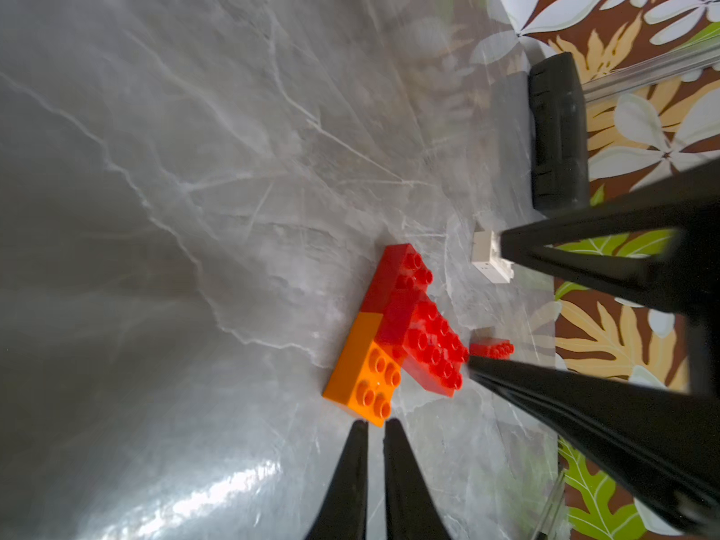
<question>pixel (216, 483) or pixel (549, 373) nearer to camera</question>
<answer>pixel (549, 373)</answer>
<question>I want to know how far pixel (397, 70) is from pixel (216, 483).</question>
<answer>approximately 248 millimetres</answer>
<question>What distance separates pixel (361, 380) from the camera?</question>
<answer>approximately 155 millimetres</answer>
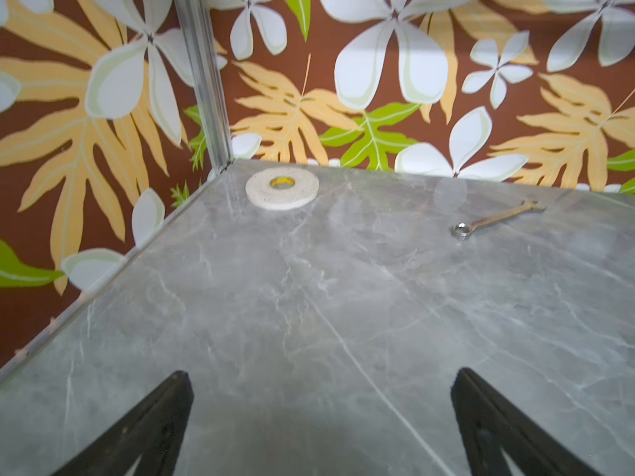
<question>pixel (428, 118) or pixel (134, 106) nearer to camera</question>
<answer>pixel (134, 106)</answer>
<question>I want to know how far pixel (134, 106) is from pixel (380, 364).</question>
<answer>approximately 424 millimetres</answer>
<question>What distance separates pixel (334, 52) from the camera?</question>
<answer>approximately 442 millimetres</answer>
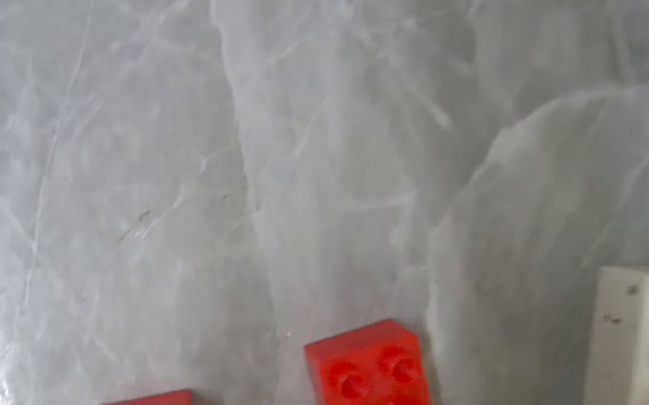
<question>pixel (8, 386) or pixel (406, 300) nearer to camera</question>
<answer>pixel (8, 386)</answer>
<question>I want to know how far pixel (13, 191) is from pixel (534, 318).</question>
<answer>approximately 178 millimetres</answer>
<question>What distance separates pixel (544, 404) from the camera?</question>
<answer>approximately 194 millimetres</answer>
